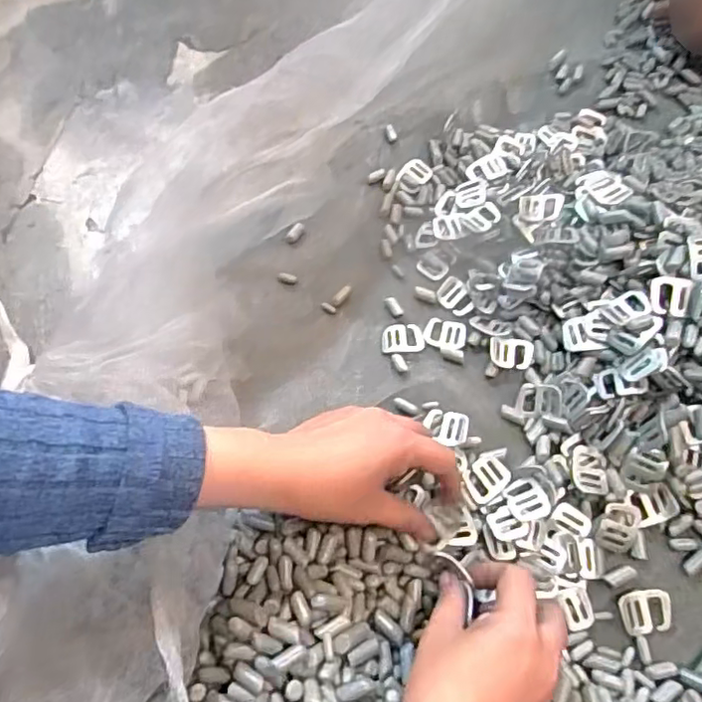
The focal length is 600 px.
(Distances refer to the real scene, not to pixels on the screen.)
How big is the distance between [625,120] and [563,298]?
0.778 ft

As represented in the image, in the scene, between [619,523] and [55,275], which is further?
[55,275]

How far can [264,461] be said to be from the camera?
0.325 meters

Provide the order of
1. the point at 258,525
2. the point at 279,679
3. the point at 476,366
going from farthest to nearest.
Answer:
1. the point at 476,366
2. the point at 258,525
3. the point at 279,679

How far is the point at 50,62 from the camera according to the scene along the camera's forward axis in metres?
0.621

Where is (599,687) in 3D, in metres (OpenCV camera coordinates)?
(0.153, 0.207, 0.367)

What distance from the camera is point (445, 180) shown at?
1.803 feet

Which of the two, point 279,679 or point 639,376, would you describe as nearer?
point 279,679

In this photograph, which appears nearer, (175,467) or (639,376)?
(175,467)

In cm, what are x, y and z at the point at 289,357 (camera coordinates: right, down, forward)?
(-5.0, 0.5, 48.4)

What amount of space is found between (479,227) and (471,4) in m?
0.273

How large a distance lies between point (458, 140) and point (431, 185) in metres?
0.052

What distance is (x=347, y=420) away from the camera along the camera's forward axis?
1.191 feet

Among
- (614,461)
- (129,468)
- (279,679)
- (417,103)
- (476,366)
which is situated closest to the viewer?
(129,468)

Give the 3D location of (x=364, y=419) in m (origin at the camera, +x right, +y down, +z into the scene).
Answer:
(0.008, 0.041, 0.362)

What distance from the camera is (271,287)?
0.512 metres

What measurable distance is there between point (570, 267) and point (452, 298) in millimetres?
95

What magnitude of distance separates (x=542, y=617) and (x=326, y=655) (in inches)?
4.82

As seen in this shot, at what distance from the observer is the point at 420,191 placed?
0.549 meters

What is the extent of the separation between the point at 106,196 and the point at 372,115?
263mm

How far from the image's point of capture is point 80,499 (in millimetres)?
273

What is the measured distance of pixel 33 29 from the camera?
25.40 inches

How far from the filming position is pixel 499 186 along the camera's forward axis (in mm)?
526
